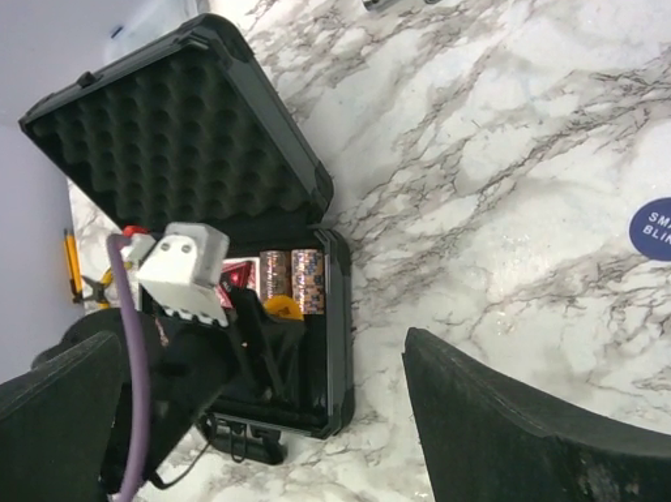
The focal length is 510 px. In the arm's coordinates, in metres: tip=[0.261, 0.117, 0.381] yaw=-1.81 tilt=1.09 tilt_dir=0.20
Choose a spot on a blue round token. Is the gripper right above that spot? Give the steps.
Blue round token: at (662, 227)
Where the gripper would land: (555, 317)
Error right in the image ≈ 0.077 m
Error up in the image ≈ 0.067 m
Image right, in the arm's axes = (cos(yaw), sin(yaw)) = (cos(-1.81), sin(-1.81)) = (-0.237, -0.972)
Image up, in the arm's axes = (-sin(yaw), cos(yaw)) = (0.972, -0.237)
Move = error right * image right + error up * image up = 0.077 * (-0.237, -0.972) + 0.067 * (0.972, -0.237) = (0.047, -0.091) m
Target = tip + move = (0.261, 0.117) + (0.047, -0.091) = (0.308, 0.026) m
Length of the move = sqrt(0.047^2 + (-0.091)^2) = 0.102 m
Lined up (within 0.02 m)? 0.102 >= 0.02, so no
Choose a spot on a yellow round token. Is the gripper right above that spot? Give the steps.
Yellow round token: at (285, 304)
Where the gripper would land: (555, 317)
Error right in the image ≈ -0.225 m
Error up in the image ≈ 0.015 m
Image right, in the arm's axes = (cos(yaw), sin(yaw)) = (cos(-1.81), sin(-1.81)) = (-0.237, -0.972)
Image up, in the arm's axes = (-sin(yaw), cos(yaw)) = (0.972, -0.237)
Move = error right * image right + error up * image up = -0.225 * (-0.237, -0.972) + 0.015 * (0.972, -0.237) = (0.068, 0.215) m
Target = tip + move = (0.261, 0.117) + (0.068, 0.215) = (0.329, 0.332) m
Length of the move = sqrt(0.068^2 + 0.215^2) = 0.225 m
Lined up (within 0.02 m)? 0.225 >= 0.02, so no
